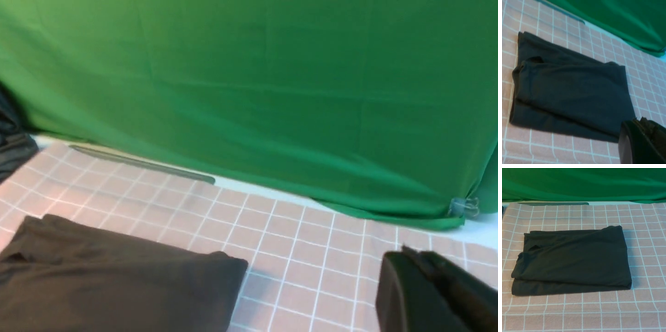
| Euclidean distance pixel (x=519, y=102) to the shirt near (x=570, y=91) | 13.6 centimeters |
| camera range to the shirt near (x=570, y=91) | 48.2 centimeters |
| pixel (x=511, y=31) depth (from camera) | 50.4 centimeters |
| depth excess of pixel (x=608, y=39) over pixel (x=576, y=39) | 12.0 centimeters |
| depth of pixel (x=519, y=102) | 38.3 centimeters |
